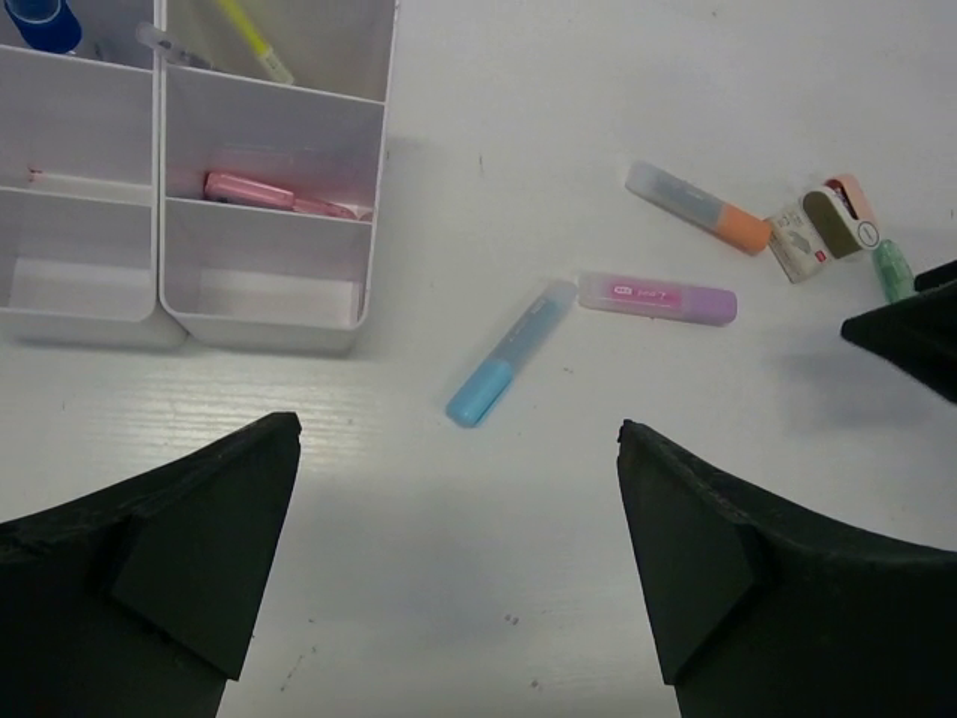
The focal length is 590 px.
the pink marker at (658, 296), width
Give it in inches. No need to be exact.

1 in

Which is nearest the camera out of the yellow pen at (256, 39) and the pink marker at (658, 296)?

The yellow pen

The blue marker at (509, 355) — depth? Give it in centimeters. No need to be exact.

37 cm

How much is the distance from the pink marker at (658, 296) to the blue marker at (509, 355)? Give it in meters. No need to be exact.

0.12 m

